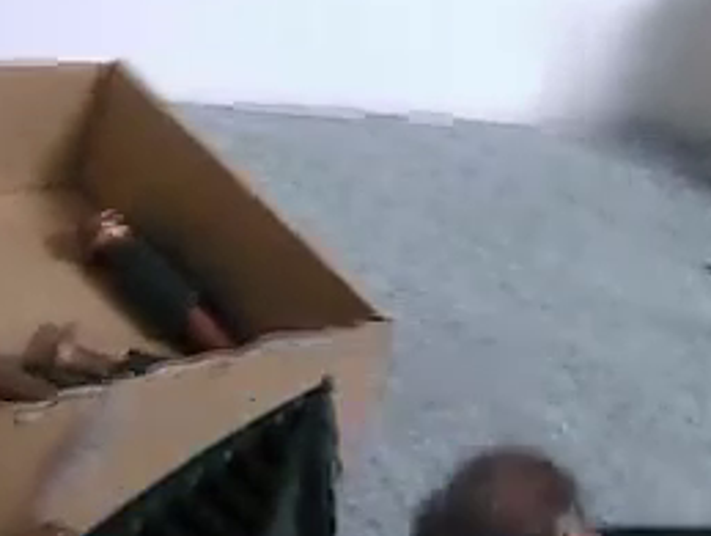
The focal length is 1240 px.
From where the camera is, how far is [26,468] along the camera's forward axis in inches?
10.60

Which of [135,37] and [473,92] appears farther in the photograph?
[473,92]

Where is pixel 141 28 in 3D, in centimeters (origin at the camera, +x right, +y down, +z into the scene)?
(-8.6, -9.7, 50.1)

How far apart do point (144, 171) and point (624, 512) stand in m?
0.18

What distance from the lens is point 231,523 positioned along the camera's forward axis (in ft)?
0.36

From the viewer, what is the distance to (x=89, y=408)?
27.0 cm

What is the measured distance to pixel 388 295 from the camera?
1.429ft

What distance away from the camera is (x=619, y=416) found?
1.353 ft

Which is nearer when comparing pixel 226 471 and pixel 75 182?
pixel 226 471

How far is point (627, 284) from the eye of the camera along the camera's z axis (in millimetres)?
498

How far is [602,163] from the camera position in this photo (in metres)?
0.60

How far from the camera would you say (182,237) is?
38.8 cm

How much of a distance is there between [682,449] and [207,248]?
0.17 meters

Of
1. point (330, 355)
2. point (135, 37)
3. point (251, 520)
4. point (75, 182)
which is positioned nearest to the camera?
point (251, 520)

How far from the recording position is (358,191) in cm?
50.0

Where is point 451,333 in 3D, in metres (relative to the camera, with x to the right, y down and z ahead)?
(0.033, 0.023, 0.426)

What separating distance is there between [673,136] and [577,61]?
0.08 m

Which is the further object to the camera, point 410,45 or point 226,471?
point 410,45

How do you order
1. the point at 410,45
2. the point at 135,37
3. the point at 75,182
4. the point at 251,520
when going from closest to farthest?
the point at 251,520 → the point at 75,182 → the point at 135,37 → the point at 410,45

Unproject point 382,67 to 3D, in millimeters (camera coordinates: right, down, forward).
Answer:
(13, -93, 568)

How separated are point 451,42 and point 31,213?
242mm

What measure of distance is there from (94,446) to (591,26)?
0.41 meters

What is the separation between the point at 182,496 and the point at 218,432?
0.20 m
